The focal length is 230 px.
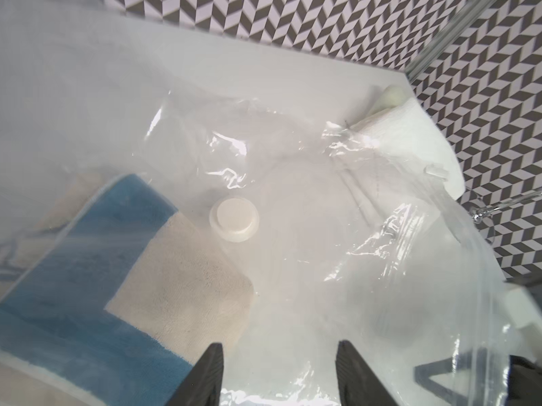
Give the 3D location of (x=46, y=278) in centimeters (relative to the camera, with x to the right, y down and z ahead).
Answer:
(-20.1, 6.3, 19.2)

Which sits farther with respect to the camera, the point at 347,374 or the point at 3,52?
the point at 3,52

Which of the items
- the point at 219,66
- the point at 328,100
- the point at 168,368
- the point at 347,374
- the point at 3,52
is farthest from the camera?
the point at 328,100

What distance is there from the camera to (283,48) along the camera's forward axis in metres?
0.472

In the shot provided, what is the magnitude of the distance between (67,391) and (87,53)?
0.348m

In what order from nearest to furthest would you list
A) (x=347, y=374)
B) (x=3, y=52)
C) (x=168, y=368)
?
(x=347, y=374), (x=168, y=368), (x=3, y=52)

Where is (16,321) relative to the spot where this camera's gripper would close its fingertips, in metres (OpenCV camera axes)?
(-0.207, 0.037, 0.082)

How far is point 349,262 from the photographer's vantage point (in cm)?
33.9

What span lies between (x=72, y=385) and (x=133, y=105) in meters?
0.280

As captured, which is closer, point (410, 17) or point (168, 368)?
point (168, 368)

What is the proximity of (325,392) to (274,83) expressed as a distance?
446mm

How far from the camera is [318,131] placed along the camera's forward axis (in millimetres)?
423

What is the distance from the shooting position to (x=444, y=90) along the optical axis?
2.107 ft

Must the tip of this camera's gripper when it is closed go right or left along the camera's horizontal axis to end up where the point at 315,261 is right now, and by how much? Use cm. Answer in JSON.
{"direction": "right", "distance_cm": 6.5}

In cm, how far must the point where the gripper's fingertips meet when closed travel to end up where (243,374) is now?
18.5

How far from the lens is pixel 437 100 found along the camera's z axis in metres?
0.658

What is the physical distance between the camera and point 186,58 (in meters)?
0.356

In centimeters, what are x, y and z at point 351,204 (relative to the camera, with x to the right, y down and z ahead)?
(13.1, 0.3, 38.0)

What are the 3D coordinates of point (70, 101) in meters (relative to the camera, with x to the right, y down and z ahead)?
(-0.230, -0.109, 0.254)

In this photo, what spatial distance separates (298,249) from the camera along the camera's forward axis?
314 mm

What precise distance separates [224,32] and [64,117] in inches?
11.46

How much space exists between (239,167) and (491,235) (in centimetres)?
66.6

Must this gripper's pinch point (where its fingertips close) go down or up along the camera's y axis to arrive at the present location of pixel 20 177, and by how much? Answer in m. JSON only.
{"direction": "up", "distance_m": 0.077}

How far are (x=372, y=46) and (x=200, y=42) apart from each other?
0.422 meters

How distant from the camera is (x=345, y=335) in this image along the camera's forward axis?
299 mm

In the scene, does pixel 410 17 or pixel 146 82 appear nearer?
pixel 146 82

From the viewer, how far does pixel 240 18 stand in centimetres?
40.2
